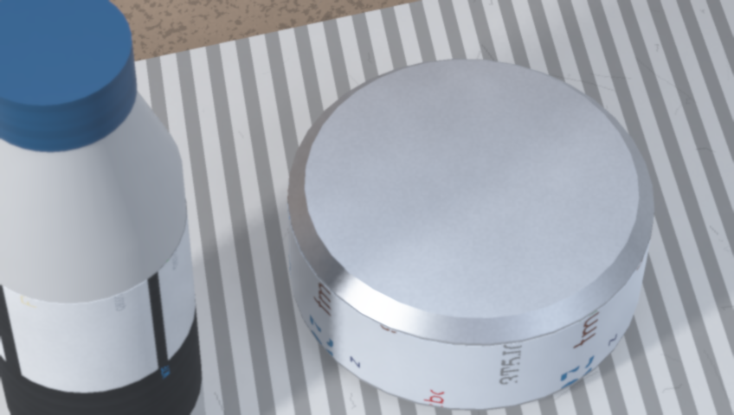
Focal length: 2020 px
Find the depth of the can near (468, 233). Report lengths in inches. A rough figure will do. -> 18
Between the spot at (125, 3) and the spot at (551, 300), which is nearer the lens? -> spot at (551, 300)
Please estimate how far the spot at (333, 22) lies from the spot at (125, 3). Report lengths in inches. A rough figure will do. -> 2
